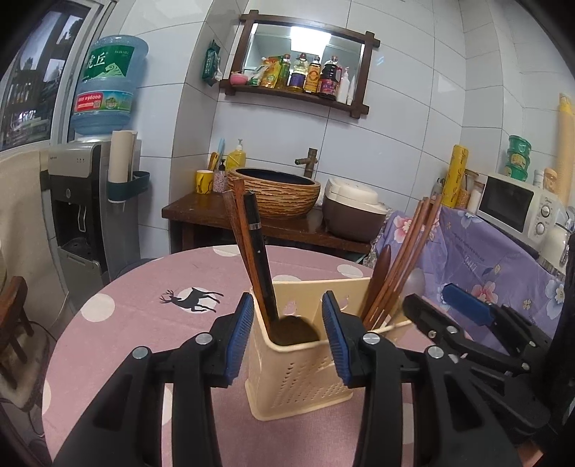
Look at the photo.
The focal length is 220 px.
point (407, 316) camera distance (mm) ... 135
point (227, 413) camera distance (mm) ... 186
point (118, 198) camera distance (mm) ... 545
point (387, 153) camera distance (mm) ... 1075
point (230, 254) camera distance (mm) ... 518
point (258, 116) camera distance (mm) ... 1004
